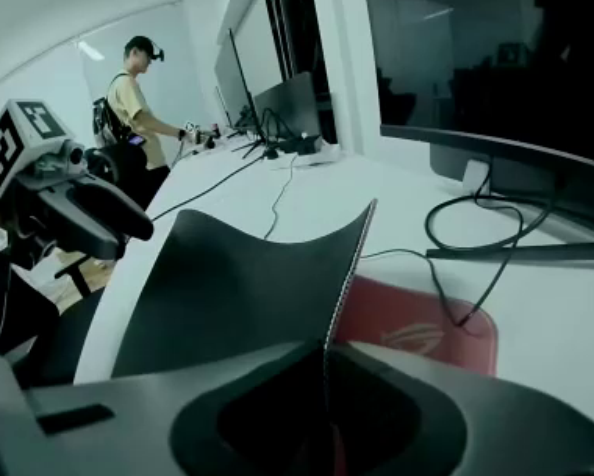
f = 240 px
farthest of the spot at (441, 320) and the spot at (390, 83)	the spot at (390, 83)
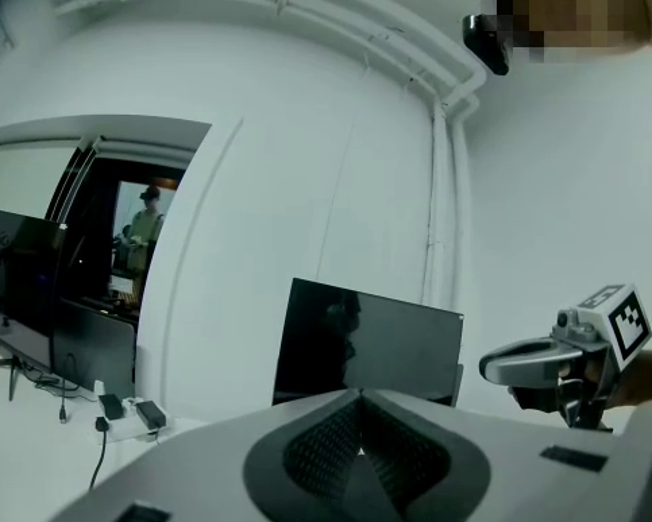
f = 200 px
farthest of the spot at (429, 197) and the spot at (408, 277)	the spot at (429, 197)
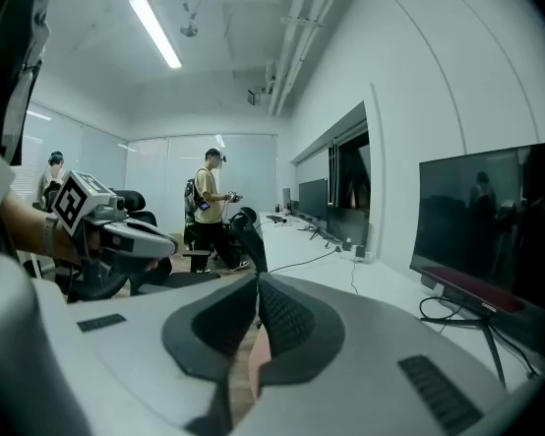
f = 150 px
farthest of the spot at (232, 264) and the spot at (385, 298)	the spot at (232, 264)
